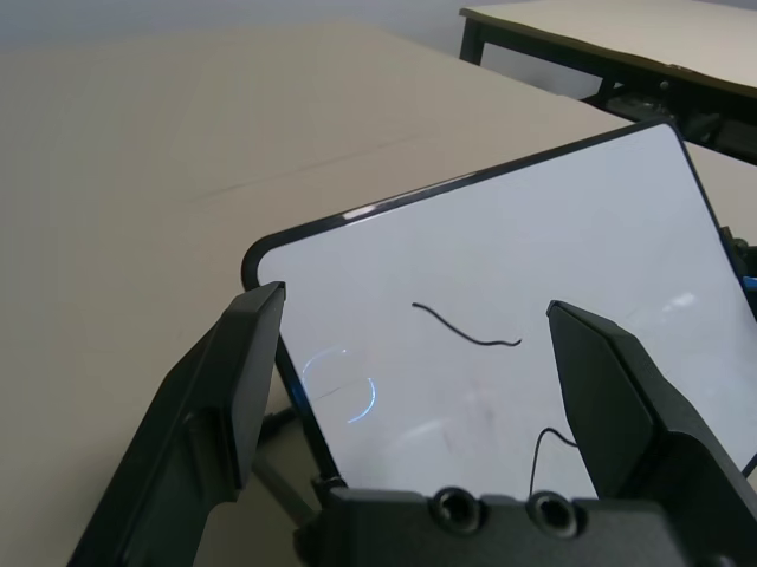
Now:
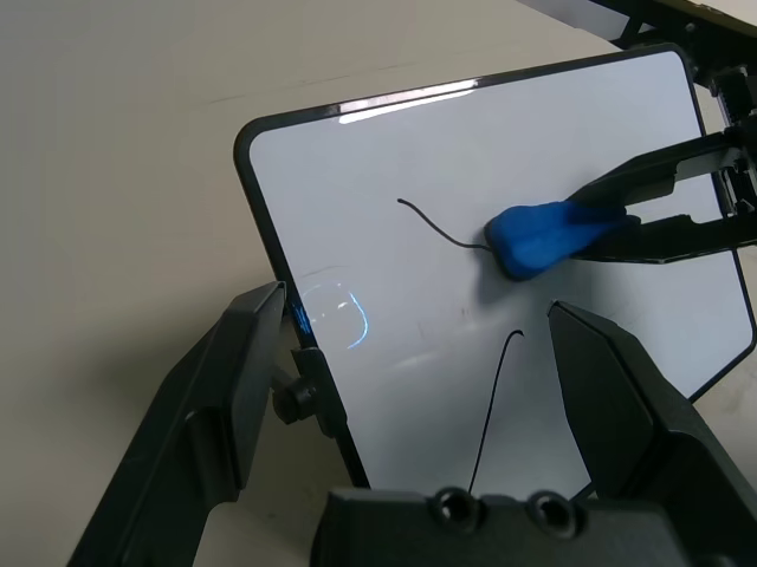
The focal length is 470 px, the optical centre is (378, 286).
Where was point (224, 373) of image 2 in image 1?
on the gripper
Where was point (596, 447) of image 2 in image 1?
on the gripper
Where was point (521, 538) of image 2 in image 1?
on the gripper
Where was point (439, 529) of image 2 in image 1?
on the gripper
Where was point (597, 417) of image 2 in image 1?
on the gripper
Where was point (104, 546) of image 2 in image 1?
on the gripper
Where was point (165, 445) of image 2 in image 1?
on the gripper
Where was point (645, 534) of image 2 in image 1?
on the gripper
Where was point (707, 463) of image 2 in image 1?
on the gripper
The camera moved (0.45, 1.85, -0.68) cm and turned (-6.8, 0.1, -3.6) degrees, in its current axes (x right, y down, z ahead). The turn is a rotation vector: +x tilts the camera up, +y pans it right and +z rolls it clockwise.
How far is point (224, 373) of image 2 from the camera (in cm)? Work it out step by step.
In image 1: it moves with the camera, so can't triangulate
Estimated depth ≈ 8.5 cm
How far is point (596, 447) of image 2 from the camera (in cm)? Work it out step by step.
In image 1: it moves with the camera, so can't triangulate
Estimated depth ≈ 9.8 cm
